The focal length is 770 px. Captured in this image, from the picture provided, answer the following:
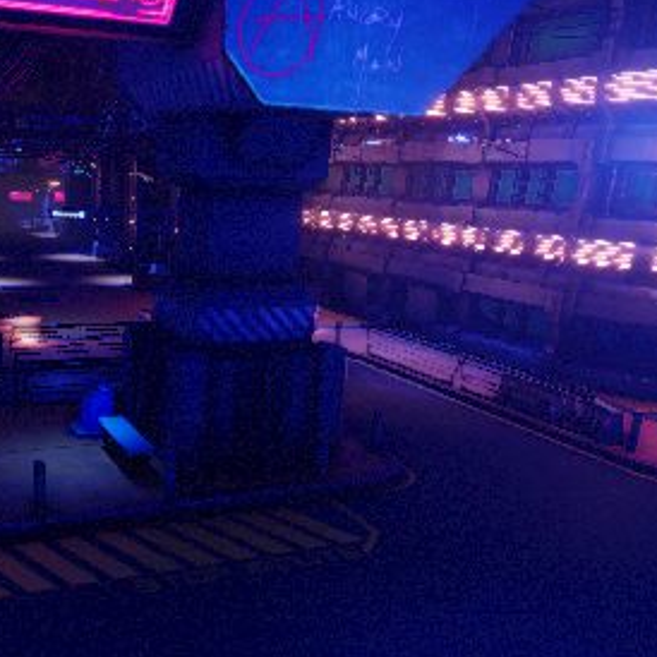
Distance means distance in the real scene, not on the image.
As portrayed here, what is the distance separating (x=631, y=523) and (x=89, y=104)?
32458 millimetres

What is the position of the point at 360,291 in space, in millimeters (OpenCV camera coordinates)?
(1248, -1524, 38678)

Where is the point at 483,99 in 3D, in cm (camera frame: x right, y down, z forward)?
(505, -776, 3035)

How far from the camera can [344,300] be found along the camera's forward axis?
39.9m

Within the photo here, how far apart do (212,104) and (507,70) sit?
59.1 ft

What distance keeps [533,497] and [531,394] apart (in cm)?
669

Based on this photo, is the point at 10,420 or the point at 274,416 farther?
the point at 10,420

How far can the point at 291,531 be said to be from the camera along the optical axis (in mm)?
14605

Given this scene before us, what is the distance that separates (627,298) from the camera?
26.6 m

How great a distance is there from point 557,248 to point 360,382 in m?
7.50

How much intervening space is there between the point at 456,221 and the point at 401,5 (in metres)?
18.3

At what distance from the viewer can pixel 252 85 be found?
1294 centimetres

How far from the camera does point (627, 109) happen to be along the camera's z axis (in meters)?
26.5

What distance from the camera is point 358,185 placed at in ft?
126

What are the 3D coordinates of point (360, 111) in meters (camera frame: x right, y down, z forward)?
(0.39, -3.55, 14.09)

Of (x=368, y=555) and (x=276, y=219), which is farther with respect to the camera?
(x=276, y=219)

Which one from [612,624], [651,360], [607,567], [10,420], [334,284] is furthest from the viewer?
[334,284]

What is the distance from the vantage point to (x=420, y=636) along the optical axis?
11518 mm

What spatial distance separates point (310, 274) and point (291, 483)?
26761mm

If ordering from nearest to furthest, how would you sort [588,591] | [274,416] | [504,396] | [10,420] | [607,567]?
[588,591] → [607,567] → [274,416] → [10,420] → [504,396]

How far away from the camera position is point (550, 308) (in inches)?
1109

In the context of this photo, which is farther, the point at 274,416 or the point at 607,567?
the point at 274,416

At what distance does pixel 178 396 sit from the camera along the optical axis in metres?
15.8
